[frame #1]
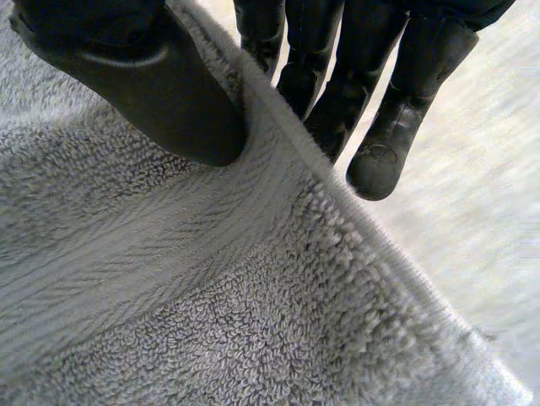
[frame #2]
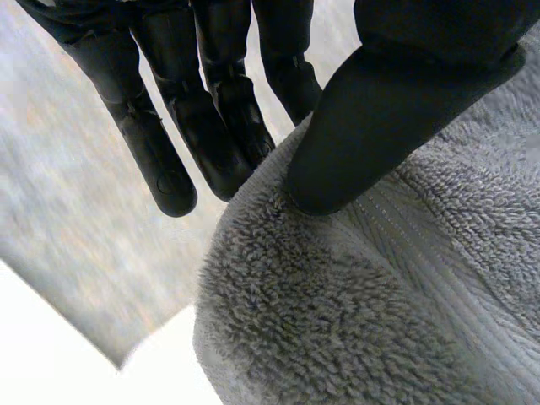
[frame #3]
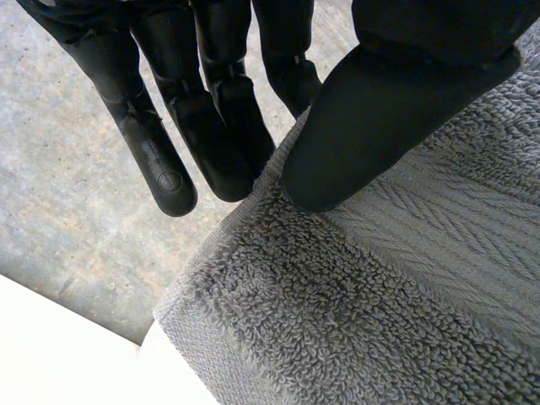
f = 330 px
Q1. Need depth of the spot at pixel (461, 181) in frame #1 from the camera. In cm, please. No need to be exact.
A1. 52cm

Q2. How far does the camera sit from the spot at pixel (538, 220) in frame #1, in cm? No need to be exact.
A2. 49cm

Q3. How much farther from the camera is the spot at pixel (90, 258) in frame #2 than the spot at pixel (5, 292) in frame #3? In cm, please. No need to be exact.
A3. 14cm

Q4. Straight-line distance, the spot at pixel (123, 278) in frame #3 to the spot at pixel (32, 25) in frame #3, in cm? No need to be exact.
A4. 35cm

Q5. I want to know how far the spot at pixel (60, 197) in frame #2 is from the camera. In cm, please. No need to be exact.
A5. 52cm

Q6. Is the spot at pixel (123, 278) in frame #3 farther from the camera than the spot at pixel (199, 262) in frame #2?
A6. no

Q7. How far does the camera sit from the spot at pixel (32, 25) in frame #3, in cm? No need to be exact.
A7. 40cm

